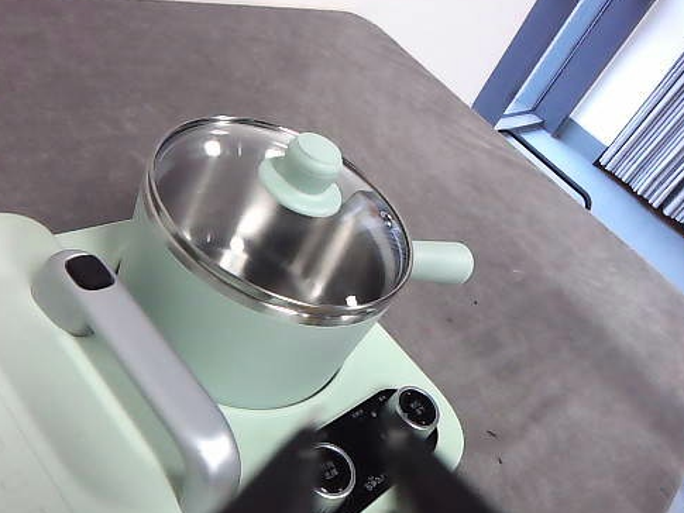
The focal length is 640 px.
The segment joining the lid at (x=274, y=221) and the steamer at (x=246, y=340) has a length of 6 centimeters.
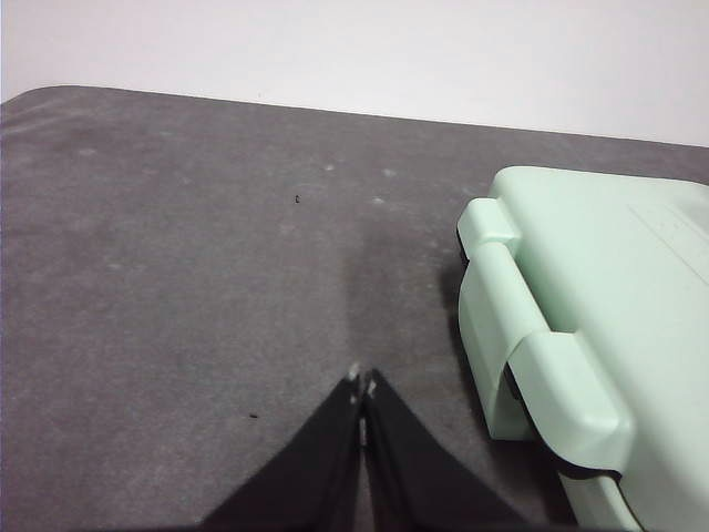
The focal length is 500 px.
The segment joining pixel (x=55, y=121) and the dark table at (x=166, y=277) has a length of 33 centimeters.
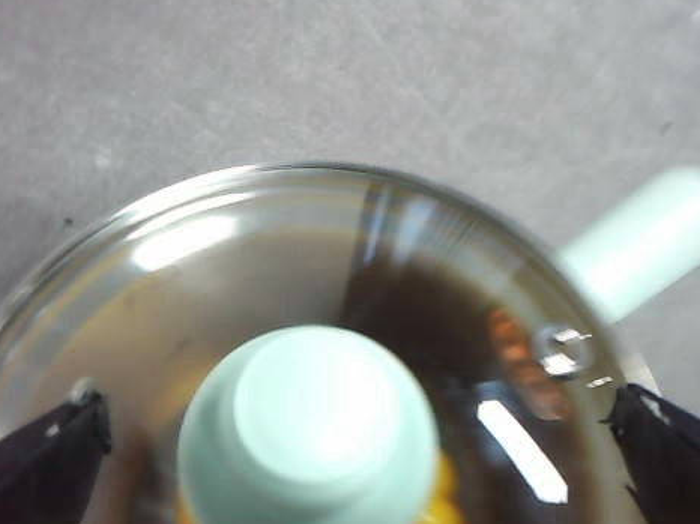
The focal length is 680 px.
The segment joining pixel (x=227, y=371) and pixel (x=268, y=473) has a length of 2 centimeters.
